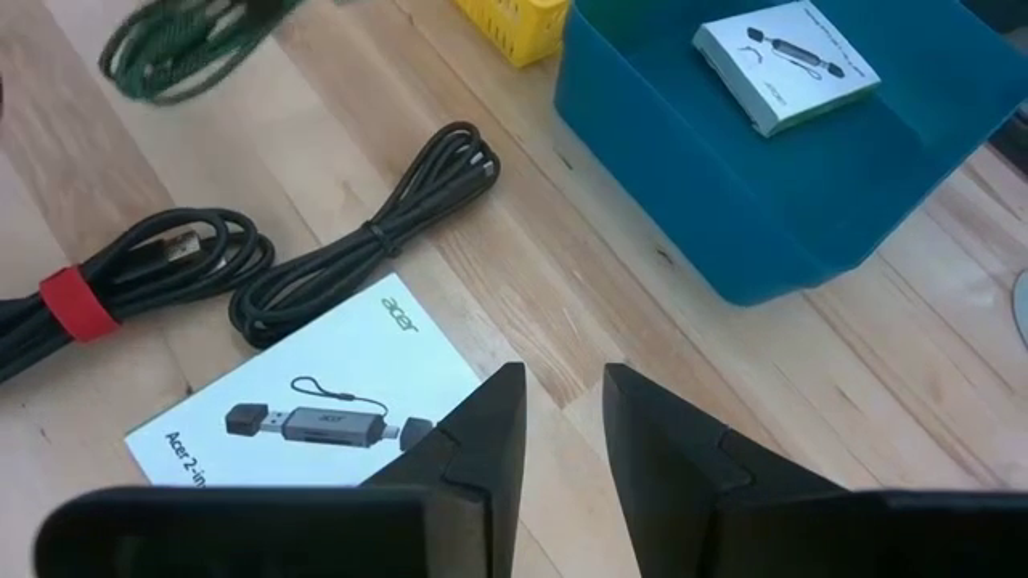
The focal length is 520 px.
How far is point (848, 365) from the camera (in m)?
0.283
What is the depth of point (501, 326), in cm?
24.9
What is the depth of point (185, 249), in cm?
21.3
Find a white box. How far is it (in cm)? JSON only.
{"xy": [373, 347], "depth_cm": 21.5}
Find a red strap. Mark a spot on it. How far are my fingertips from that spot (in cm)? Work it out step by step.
Where the fingertips would meet: at (567, 381), depth ~ 10.9 cm
Red strap: at (87, 321), depth ~ 19.0 cm
Ahead = object depth - fingertip depth = 19.0 - 10.9 = 8.1 cm
Right of the fingertips ~ -16.8 cm
Down from the fingertips ~ -0.8 cm
Total distance = sqrt(ahead**2 + right**2 + down**2) = sqrt(8.1**2 + (-16.8)**2 + (-0.8)**2) = 18.7 cm
